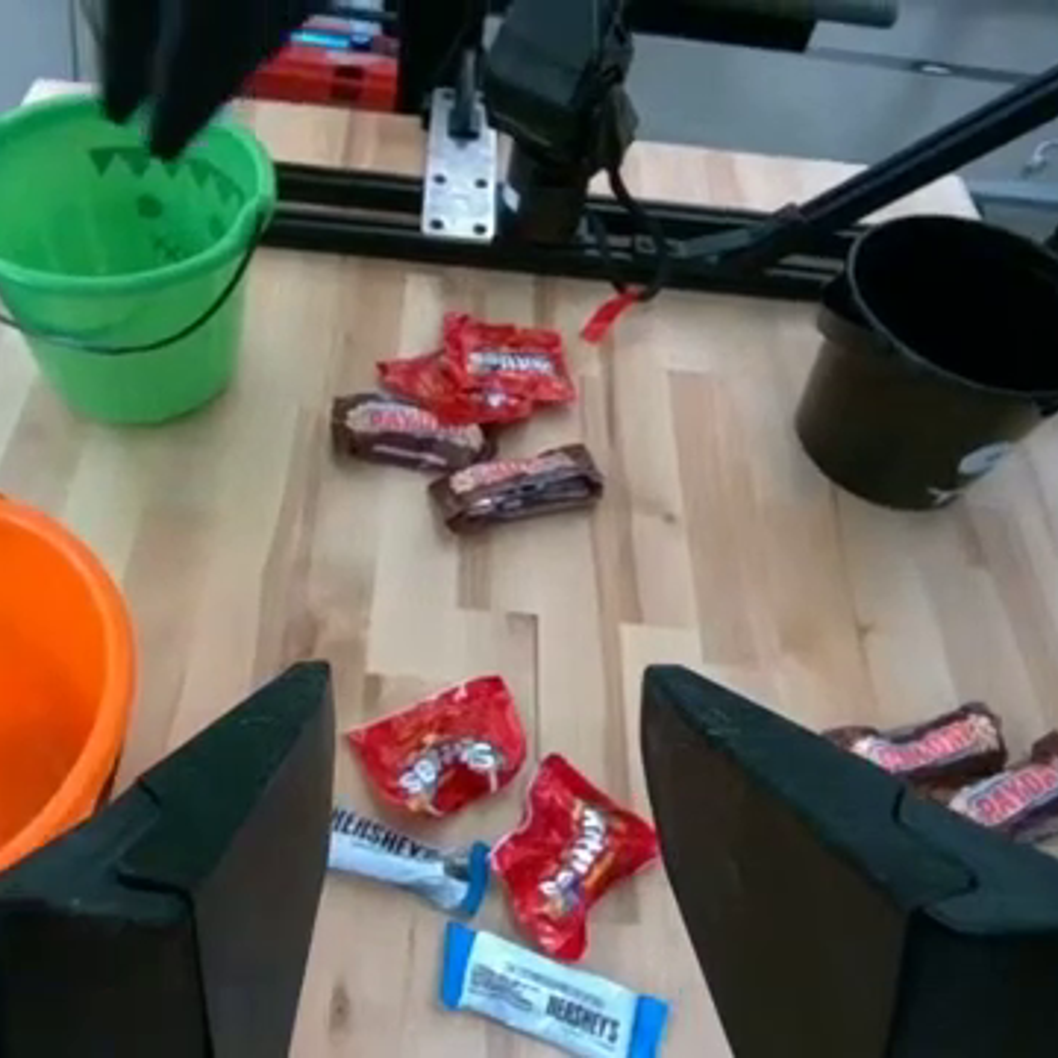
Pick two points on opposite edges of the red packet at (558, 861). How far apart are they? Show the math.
Actual span ≈ 6.6 cm
Endpoints: (517, 918), (607, 797)
Apparent span = √((607 - 517)² + (918 - 797)²) = 151 px
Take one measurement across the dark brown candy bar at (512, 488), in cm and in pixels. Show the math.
Actual span ≈ 9.6 cm
Endpoints: (436, 505), (597, 471)
Apparent span = √((597 - 436)² + (505 - 471)²) = 165 px
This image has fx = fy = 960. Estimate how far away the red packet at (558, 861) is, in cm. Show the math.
Distance from the camera = focal length × actual span / apparent span = 960 × 6.6 / 151 = 42.0 cm
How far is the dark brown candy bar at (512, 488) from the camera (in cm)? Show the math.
Distance from the camera = focal length × actual span / apparent span = 960 × 9.6 / 165 = 55.9 cm
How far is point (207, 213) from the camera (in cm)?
55.8
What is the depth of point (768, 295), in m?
0.677
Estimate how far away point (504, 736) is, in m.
0.452
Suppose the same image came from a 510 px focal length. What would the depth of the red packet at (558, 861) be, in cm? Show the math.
Distance from the camera = focal length × actual span / apparent span = 510 × 6.6 / 151 = 22.3 cm
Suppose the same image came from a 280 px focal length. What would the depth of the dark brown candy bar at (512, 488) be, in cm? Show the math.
Distance from the camera = focal length × actual span / apparent span = 280 × 9.6 / 165 = 16.3 cm
